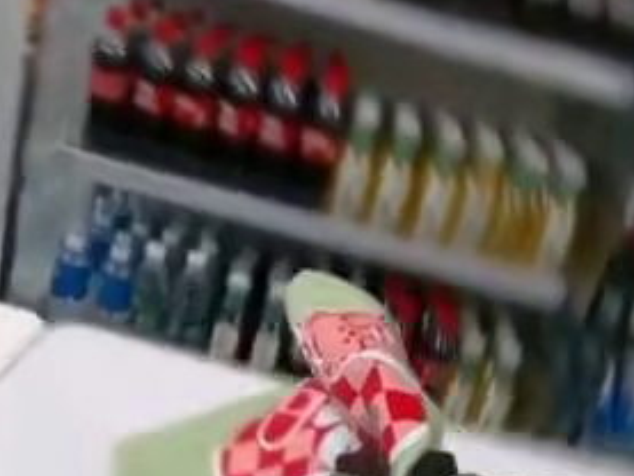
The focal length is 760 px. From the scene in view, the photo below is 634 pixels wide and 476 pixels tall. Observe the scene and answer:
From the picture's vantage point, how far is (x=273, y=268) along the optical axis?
1.446 meters

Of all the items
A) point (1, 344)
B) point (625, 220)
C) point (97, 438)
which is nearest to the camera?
point (97, 438)

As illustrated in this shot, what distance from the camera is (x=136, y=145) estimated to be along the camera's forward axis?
1.296m

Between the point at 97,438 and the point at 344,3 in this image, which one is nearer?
the point at 97,438

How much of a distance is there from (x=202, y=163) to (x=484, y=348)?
59.9 cm

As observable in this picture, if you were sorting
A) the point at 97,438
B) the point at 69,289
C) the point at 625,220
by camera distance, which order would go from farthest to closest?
the point at 69,289, the point at 625,220, the point at 97,438

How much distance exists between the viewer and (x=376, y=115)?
1271mm

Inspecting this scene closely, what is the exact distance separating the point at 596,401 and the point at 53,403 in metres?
1.101

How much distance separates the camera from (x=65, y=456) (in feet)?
1.470

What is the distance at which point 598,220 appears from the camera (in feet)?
4.089

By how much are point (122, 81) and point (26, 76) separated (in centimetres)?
15.2

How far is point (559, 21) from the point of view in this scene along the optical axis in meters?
1.241

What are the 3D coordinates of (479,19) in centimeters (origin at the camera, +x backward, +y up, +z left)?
(-124.0, 35.4, -26.6)

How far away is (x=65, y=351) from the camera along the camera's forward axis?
0.551 metres

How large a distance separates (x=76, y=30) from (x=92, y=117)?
0.165 metres

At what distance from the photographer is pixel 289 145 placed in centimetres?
127.3

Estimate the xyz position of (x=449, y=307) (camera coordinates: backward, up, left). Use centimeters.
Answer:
(-137.1, -12.9, -24.4)

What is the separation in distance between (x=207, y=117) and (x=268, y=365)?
0.447 metres

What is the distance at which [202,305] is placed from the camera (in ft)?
4.428

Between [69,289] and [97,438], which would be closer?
[97,438]

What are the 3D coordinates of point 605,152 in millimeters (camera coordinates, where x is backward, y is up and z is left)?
(-1289, 147, -498)

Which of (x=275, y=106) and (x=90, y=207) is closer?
(x=275, y=106)

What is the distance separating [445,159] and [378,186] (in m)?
0.121
